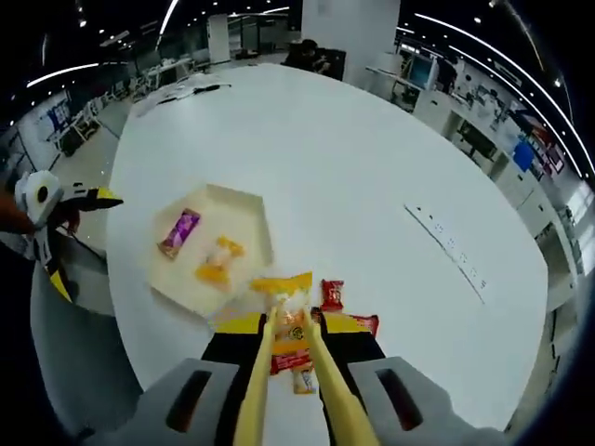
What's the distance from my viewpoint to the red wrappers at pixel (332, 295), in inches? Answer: I'd estimate 9.8 in.
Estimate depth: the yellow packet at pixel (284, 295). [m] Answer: It's about 0.142 m away.
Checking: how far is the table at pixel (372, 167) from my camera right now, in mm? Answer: 420 mm, roughly.
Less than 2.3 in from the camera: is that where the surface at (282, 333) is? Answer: No
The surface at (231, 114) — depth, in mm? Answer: Somewhere near 557 mm.
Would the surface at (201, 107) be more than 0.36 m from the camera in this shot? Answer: Yes
